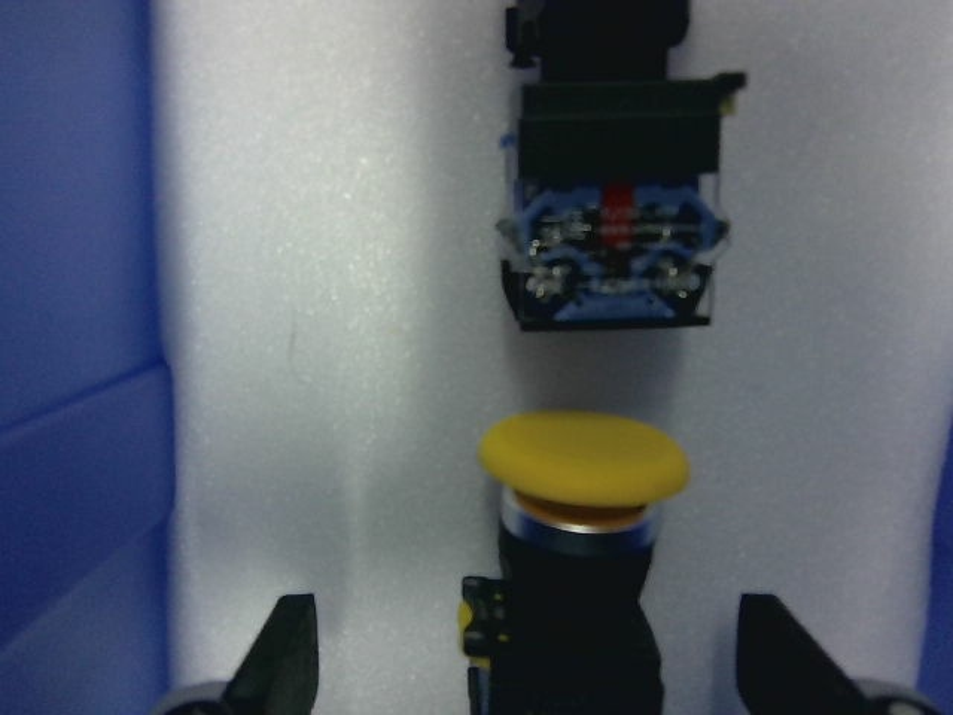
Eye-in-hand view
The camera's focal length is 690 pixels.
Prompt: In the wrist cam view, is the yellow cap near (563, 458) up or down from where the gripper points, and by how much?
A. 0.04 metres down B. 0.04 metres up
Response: B.

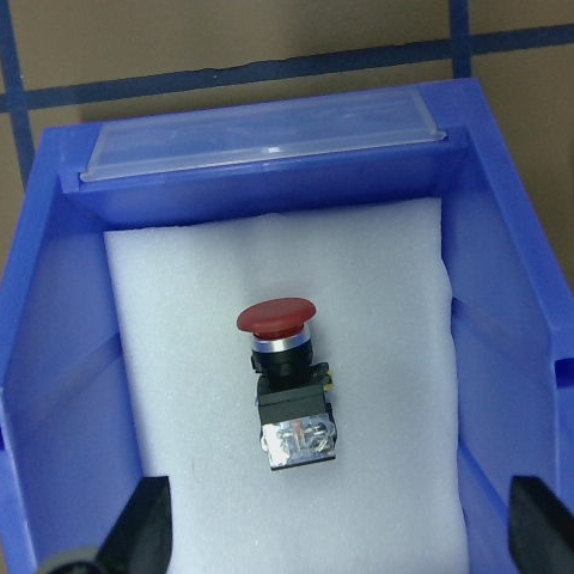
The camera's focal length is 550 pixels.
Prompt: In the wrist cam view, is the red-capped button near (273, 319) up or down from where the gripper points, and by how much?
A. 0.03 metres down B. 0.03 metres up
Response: B.

